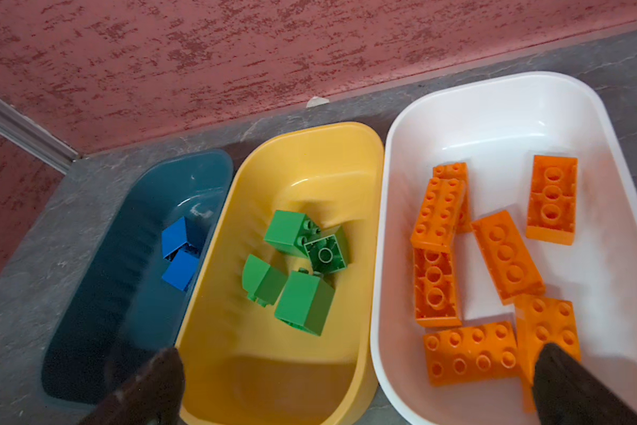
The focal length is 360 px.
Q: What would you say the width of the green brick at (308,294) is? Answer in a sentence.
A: The green brick at (308,294) is roughly 41 millimeters across.
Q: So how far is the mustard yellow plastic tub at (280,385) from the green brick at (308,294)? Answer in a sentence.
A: The green brick at (308,294) lies at a distance from the mustard yellow plastic tub at (280,385) of about 75 millimeters.
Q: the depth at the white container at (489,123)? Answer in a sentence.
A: Along the camera's viewing axis, the white container at (489,123) is 336 millimeters out.
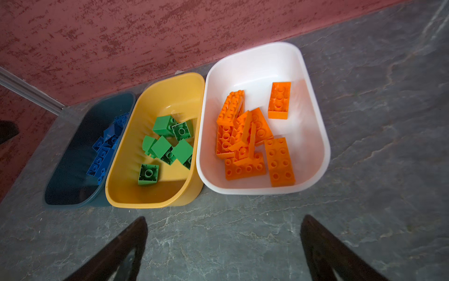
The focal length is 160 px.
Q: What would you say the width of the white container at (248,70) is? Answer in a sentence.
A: The white container at (248,70) is roughly 165 millimeters across.
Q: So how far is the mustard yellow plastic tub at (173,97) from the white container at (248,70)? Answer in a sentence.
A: The white container at (248,70) lies at a distance from the mustard yellow plastic tub at (173,97) of about 180 millimeters.
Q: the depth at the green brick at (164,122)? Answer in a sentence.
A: Along the camera's viewing axis, the green brick at (164,122) is 328 millimeters out.
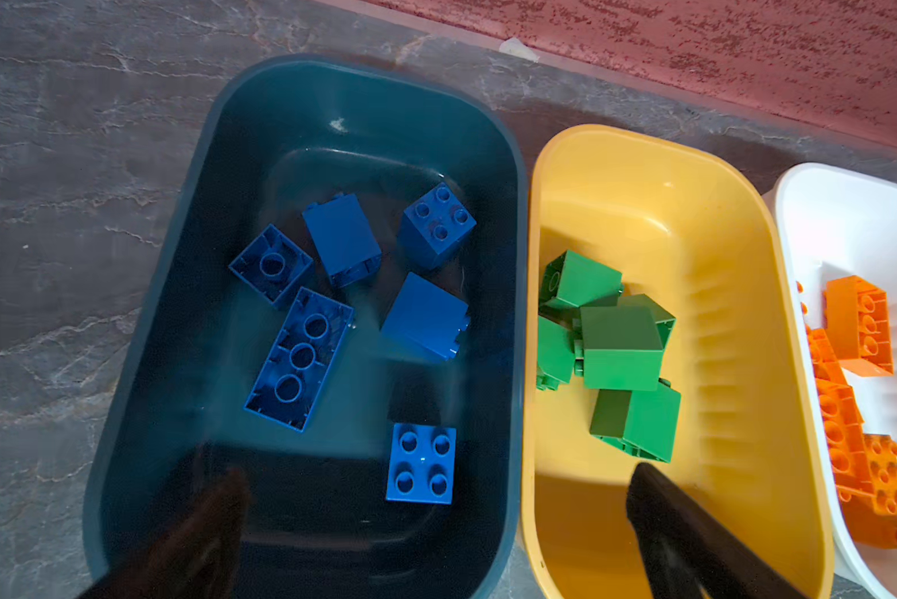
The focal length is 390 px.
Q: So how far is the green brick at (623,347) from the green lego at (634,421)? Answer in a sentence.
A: The green lego at (634,421) lies at a distance from the green brick at (623,347) of about 46 millimeters.
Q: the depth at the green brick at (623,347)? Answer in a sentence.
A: Along the camera's viewing axis, the green brick at (623,347) is 206 millimeters out.
